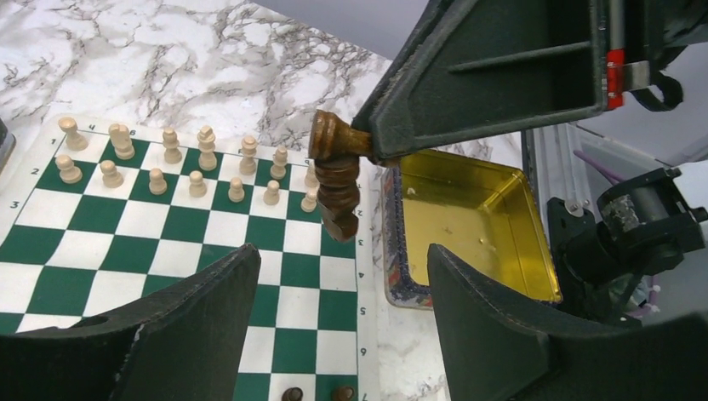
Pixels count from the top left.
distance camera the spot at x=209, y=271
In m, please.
approx. 0.111 m
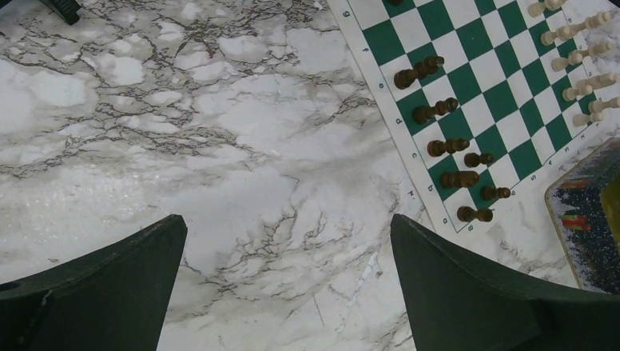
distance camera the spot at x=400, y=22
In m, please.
approx. 0.344 m
